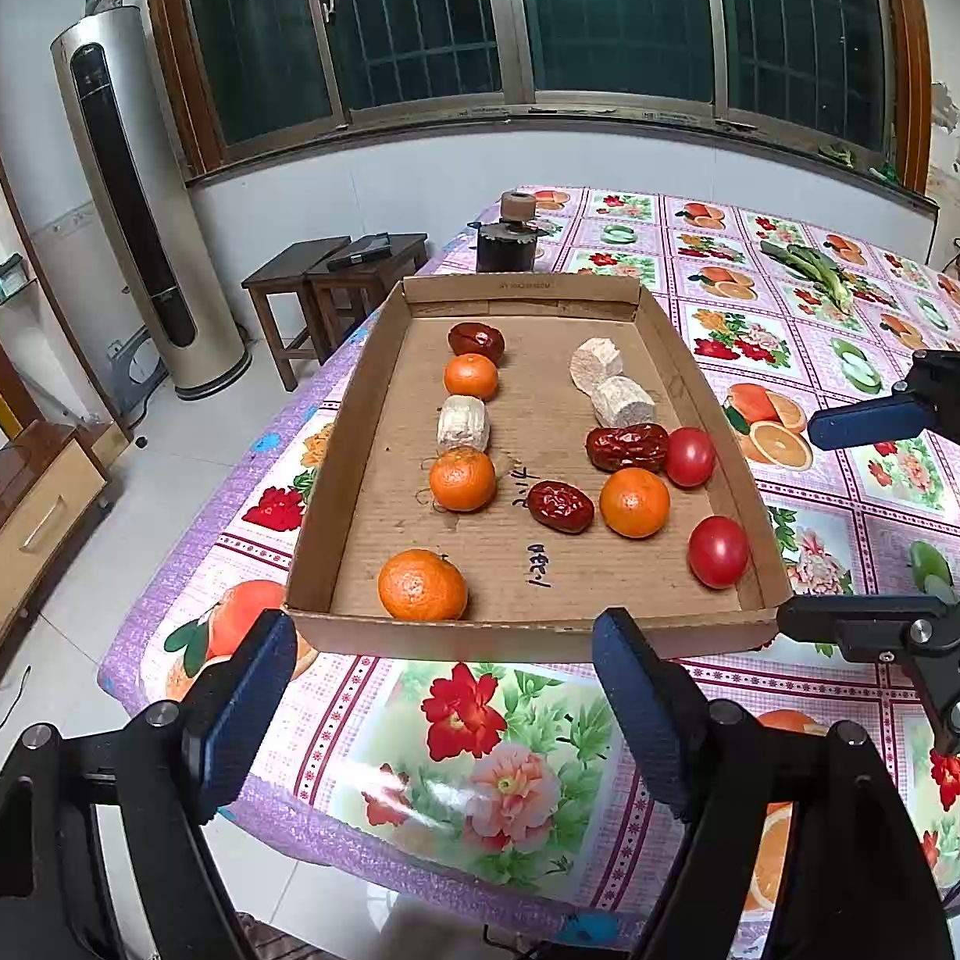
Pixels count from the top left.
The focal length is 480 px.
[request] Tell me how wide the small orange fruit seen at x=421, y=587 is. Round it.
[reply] about 3 centimeters
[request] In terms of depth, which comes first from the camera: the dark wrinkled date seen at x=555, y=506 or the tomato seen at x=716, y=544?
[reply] the tomato
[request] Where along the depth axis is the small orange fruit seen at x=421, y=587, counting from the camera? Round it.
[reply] about 18 centimeters
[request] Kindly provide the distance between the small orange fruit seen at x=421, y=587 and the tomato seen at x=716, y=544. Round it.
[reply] about 13 centimeters
